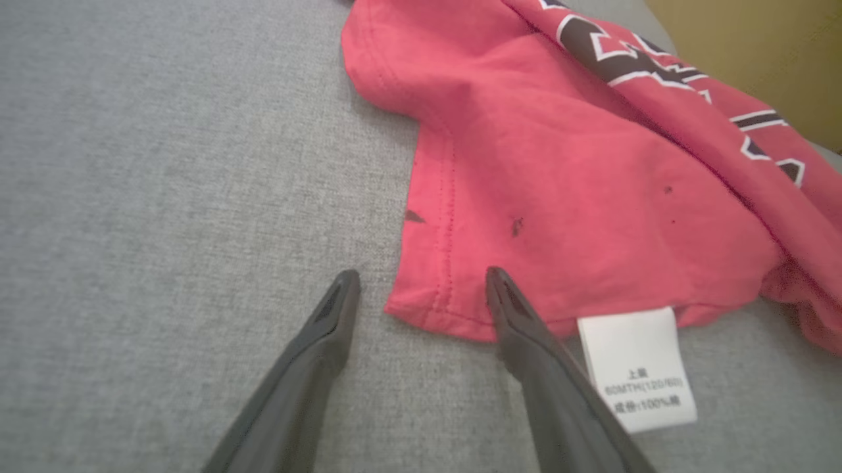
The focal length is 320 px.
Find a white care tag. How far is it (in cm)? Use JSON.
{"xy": [635, 367], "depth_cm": 9.0}
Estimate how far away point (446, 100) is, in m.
0.127
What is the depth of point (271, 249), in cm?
9.7
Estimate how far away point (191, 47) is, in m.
0.134
